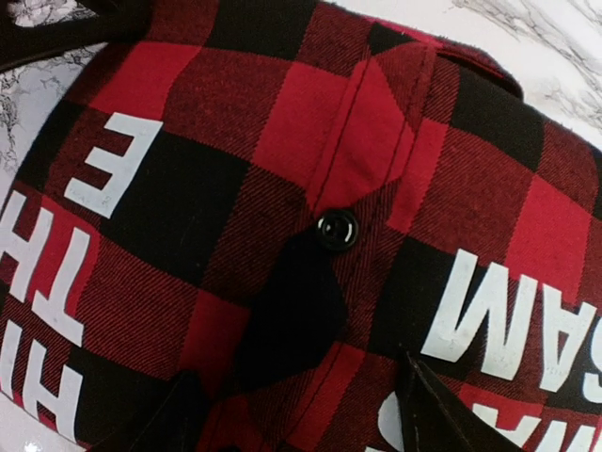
Measured from the camera, the spot at column 173, row 402 is 7.3 cm away.
Measured from the camera, the black button located at column 337, row 229 is 8.8 cm away.
Measured from the camera, the spot at column 156, row 100 is 9.9 cm away.
Measured from the camera, the spot at column 113, row 343 is 8.4 cm away.
Measured from the camera, the spot at column 356, row 428 is 8.4 cm away.
Measured from the camera, the spot at column 292, row 217 is 9.1 cm away.
From the black button located at column 337, row 229 to the spot at column 356, row 428 it is 6.2 cm.
The direct distance between the spot at column 173, row 402 and the spot at column 257, row 185 works out to 6.4 cm.
